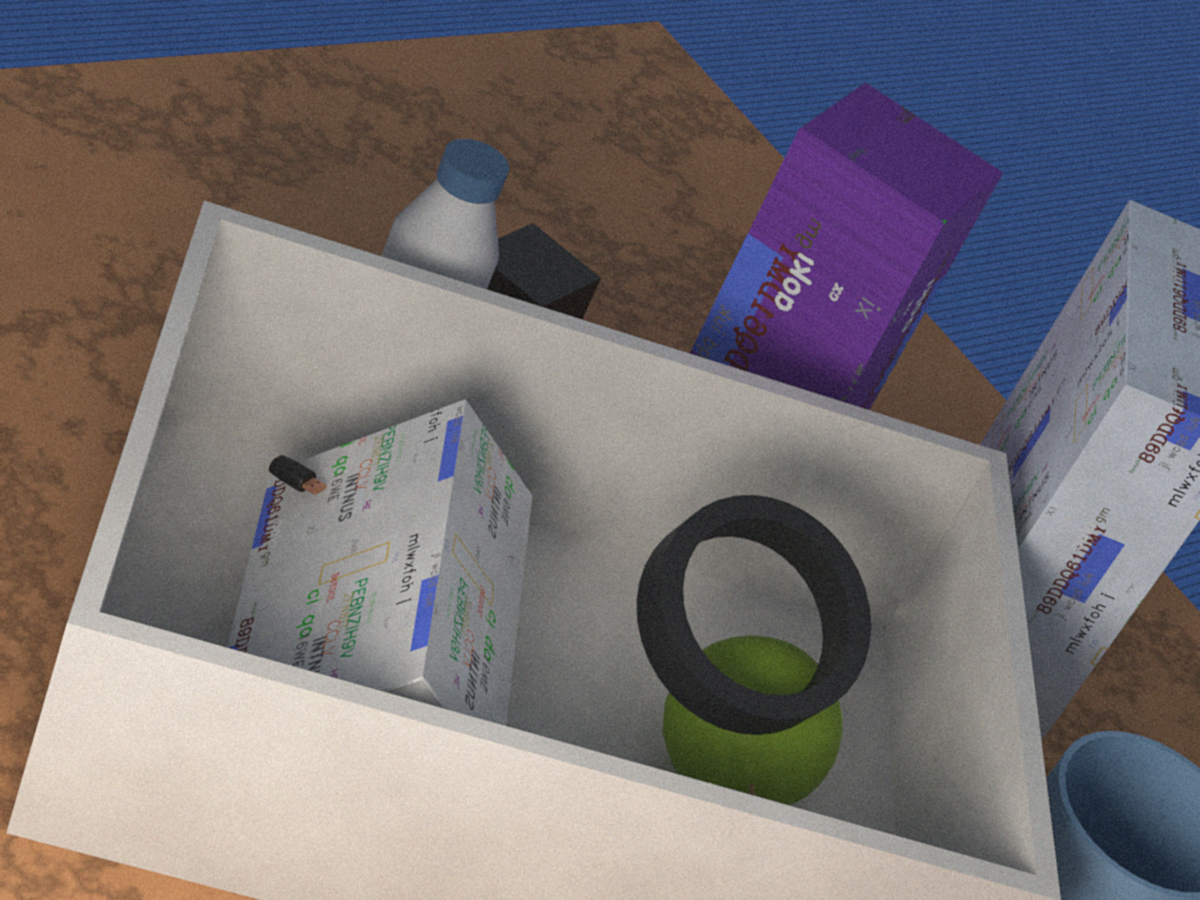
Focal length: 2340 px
closest between the point at 872,49 and the point at 850,693 = point at 850,693
the plug seen at 295,475 z distance from camera (millimeters) = 978
the box seen at 1105,448 depth estimate (millimeters) = 1005
the point at 174,450 depth (millimeters) = 1062
more distant of the point at 286,61 / the point at 417,526 = point at 286,61
